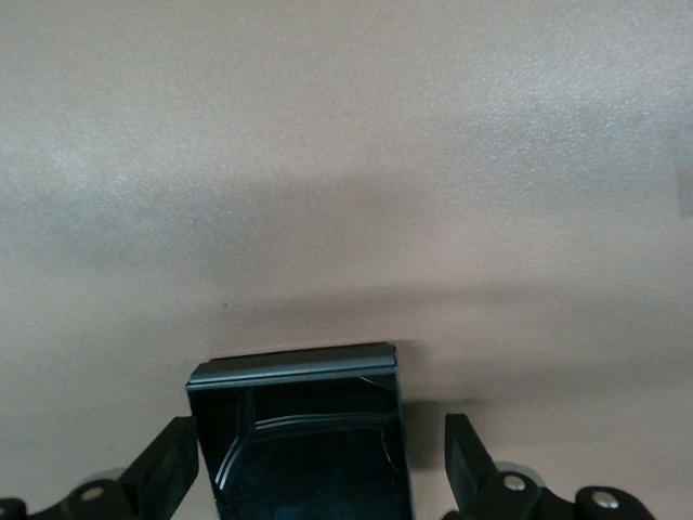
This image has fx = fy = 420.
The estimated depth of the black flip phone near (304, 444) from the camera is 139 mm.
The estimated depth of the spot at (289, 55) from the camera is 129 mm.
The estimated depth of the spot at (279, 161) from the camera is 136 mm.
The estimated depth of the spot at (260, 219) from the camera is 141 mm.
